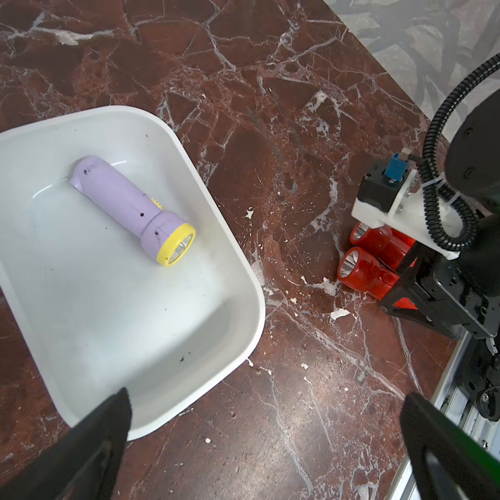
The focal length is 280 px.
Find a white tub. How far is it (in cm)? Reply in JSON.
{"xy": [84, 303], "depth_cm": 25.9}
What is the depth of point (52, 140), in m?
0.25
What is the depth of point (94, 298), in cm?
26.3
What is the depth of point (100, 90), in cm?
33.1
